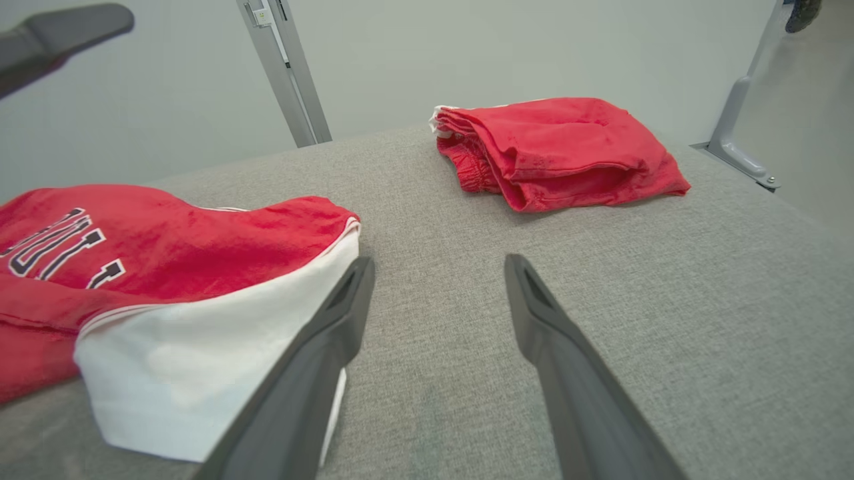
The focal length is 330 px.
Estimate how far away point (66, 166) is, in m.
0.620
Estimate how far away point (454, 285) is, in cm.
19.7
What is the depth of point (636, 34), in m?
0.656
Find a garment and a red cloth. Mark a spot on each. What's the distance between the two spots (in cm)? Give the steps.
Garment: at (167, 287), depth ≈ 20.5 cm
Red cloth: at (556, 152), depth ≈ 22.1 cm
Offset in the image plane ≈ 26.8 cm
Depth offset = 22.1 - 20.5 = 1.6 cm
Distance = √(offset in the image plane² + depth offset²) = √(26.8² + 1.6²) = 26.8 cm
